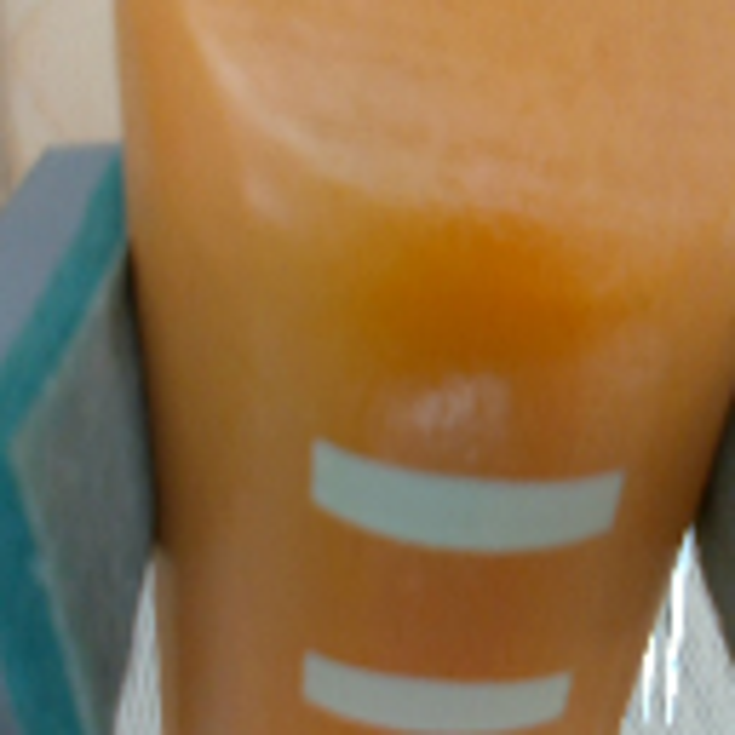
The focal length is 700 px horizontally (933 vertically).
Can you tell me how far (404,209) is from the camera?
0.047m

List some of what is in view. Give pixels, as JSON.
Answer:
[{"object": "small golden-orange oblong bread loaf", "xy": [404, 376]}]
